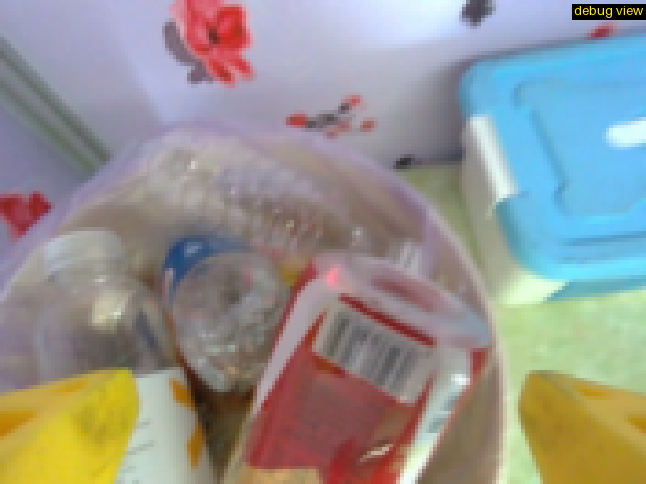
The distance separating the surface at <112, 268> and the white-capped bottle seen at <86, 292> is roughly 2.0 cm.
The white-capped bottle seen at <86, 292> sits 22.8 cm from the camera.
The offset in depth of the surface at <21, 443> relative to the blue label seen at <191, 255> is -15.5 cm.
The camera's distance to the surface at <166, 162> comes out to 23.3 cm.
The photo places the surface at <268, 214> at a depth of 23.2 cm.
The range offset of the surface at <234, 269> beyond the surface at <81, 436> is 13.3 cm.
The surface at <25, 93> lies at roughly 40.2 cm from the camera.
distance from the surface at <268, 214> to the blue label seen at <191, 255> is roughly 4.9 cm
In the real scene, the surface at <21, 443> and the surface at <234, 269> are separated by 14.9 cm, point to point.
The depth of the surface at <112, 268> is 23.0 cm.
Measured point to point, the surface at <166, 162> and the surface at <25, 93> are 29.2 cm apart.
